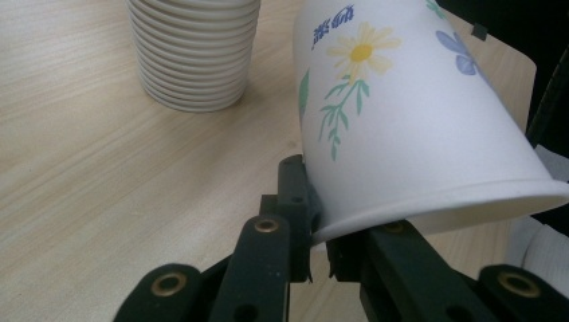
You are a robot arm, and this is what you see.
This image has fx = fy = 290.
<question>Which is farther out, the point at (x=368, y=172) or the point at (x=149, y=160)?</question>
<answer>the point at (x=149, y=160)</answer>
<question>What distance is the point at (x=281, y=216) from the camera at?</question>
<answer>~7.5 cm</answer>
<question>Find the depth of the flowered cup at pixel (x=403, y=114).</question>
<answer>~7.5 cm</answer>
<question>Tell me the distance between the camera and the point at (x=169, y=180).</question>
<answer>~15.8 cm</answer>
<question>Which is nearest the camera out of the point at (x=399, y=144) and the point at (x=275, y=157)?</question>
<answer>the point at (x=399, y=144)</answer>
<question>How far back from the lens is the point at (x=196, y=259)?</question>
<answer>~13.8 cm</answer>
